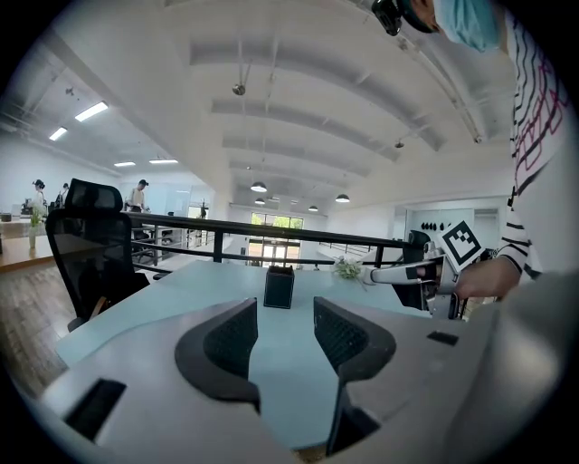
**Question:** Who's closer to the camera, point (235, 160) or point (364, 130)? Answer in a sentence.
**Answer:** Point (364, 130) is closer to the camera.

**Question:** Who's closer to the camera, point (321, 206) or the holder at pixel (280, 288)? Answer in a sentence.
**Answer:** The holder at pixel (280, 288) is closer to the camera.

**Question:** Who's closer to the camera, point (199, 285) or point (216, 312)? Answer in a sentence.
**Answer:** Point (216, 312) is closer to the camera.

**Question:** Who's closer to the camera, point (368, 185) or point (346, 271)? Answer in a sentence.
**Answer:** Point (346, 271) is closer to the camera.

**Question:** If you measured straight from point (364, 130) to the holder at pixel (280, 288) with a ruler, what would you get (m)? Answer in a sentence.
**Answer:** It's about 4.53 m.

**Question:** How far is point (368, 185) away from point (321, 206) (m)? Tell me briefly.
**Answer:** Roughly 2.72 m.

